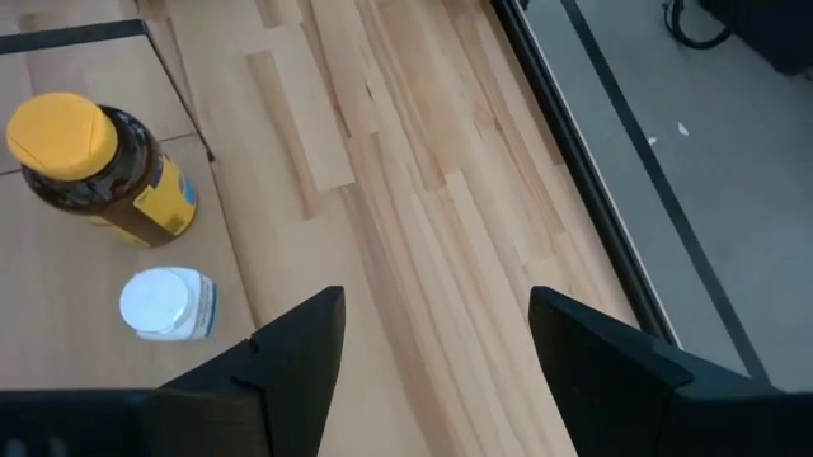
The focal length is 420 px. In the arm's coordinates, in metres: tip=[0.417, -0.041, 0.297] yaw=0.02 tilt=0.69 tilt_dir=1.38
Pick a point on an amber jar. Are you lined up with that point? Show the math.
Amber jar: pixel (94, 165)
Where the gripper would land if lowered vertically: (360, 346)
Gap right in the image ≈ -0.165 m
Gap up in the image ≈ 0.090 m
Image right, in the arm's axes = (cos(yaw), sin(yaw)) = (cos(0.02), sin(0.02)) = (1.000, 0.020)
Image up, in the arm's axes = (-sin(yaw), cos(yaw)) = (-0.020, 1.000)
Move = gap right × image right + gap up × image up = -0.165 × (1.000, 0.020) + 0.090 × (-0.020, 1.000) = (-0.167, 0.087) m
Target = tip + move = (0.417, -0.041) + (-0.167, 0.087) = (0.250, 0.046) m
Distance to move = √((-0.167)² + 0.087²) = 0.188 m
Lined up (within 0.02 m)? 0.188 ≥ 0.02, so no
